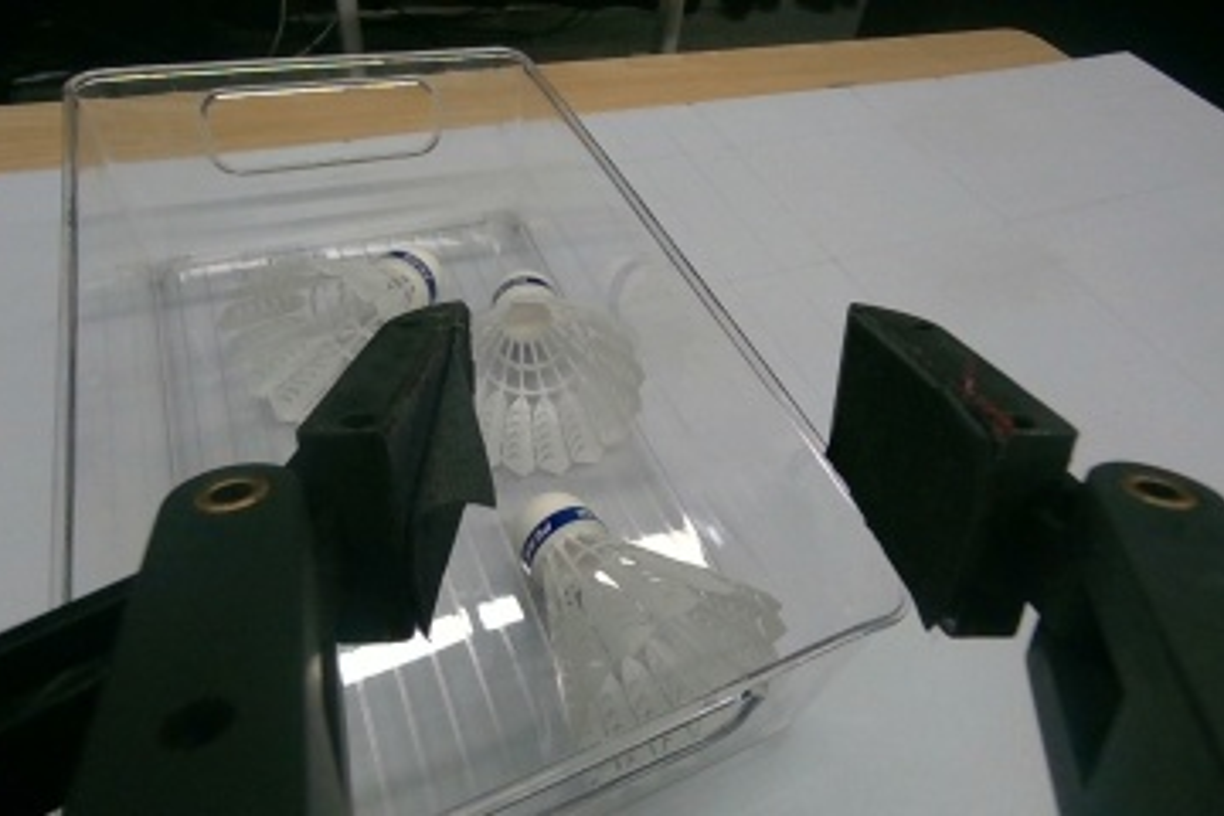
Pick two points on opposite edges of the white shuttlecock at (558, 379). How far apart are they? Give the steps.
Real span ≈ 6.9 cm
Opposite edges: (554, 285), (563, 472)
Span in pixels = √((563 − 554)² + (472 − 285)²) = 187 px
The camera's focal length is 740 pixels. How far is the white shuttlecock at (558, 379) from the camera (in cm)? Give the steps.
Depth = focal length × real span / span in pixels = 740 × 6.9 / 187 = 27.3 cm
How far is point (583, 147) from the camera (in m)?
0.25
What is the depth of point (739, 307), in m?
0.33
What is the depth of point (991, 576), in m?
0.08
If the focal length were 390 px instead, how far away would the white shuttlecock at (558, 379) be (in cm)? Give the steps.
Depth = focal length × real span / span in pixels = 390 × 6.9 / 187 = 14.4 cm
